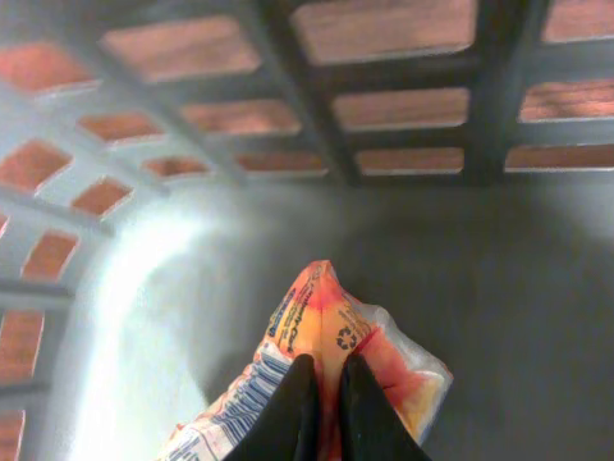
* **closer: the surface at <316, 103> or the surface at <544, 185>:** The surface at <316, 103>.
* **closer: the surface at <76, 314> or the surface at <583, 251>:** The surface at <583, 251>.
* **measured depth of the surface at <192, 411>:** 5.3 inches.
